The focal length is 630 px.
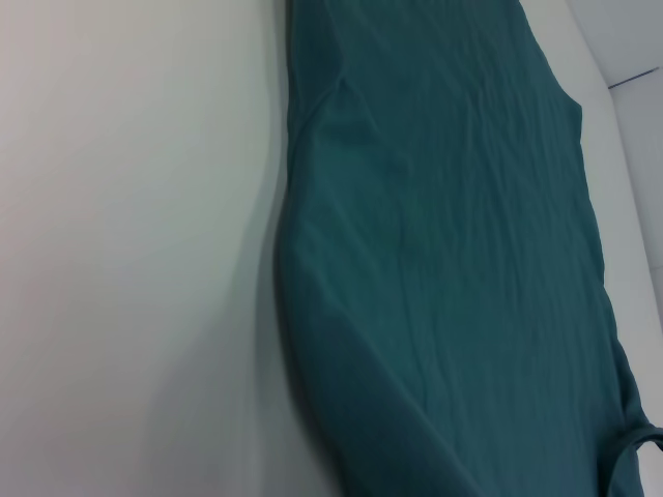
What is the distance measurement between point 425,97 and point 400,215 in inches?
4.34

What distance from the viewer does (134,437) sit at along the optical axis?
6.42 inches

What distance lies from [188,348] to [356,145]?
14.7 centimetres

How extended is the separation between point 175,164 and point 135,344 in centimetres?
6.1

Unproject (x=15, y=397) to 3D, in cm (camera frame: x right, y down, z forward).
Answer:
(-6.9, 3.2, 14.1)

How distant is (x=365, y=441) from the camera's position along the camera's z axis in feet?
0.74

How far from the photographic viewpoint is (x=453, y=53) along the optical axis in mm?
465

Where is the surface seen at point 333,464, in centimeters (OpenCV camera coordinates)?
(0.3, 7.6, 22.7)

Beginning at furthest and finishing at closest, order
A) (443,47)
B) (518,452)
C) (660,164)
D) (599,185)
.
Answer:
(660,164) → (599,185) → (443,47) → (518,452)

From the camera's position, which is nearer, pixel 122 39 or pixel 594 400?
pixel 122 39

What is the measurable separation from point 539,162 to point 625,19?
0.60 metres

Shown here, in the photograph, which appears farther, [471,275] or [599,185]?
[599,185]

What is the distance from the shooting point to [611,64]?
3.647 ft

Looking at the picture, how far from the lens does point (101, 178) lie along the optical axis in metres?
0.18

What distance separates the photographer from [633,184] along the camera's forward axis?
106.0 cm

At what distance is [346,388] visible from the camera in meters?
0.22

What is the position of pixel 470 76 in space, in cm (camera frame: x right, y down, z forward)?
(11.2, -13.5, 48.6)

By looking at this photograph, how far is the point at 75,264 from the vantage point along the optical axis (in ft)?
0.53

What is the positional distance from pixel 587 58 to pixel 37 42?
1044mm

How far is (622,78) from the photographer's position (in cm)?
113.6

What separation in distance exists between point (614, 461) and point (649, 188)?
0.68 metres

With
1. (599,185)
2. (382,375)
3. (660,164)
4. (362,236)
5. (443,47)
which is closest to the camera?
(382,375)

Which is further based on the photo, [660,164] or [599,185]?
[660,164]
